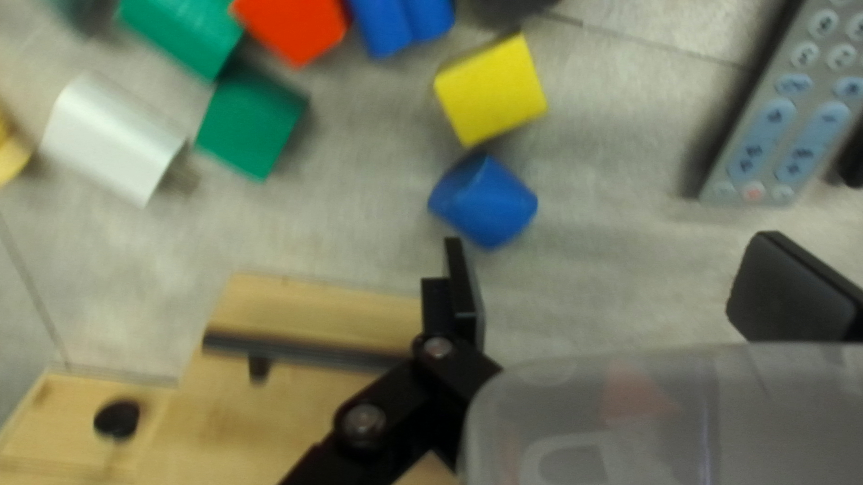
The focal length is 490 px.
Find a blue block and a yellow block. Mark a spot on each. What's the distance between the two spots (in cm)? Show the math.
Blue block: at (483, 201), depth ~ 24.7 cm
Yellow block: at (487, 85), depth ~ 20.4 cm
Gap across the image ~ 4.5 cm
Depth gap = 24.7 - 20.4 = 4.3 cm
Distance = sqrt(gap across the image**2 + depth gap**2) = sqrt(4.5**2 + 4.3**2) = 6.2 cm
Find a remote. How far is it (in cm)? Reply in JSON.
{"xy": [798, 118], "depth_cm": 21.5}
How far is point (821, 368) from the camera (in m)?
0.078
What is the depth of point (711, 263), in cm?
30.7
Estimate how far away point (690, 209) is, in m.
0.279
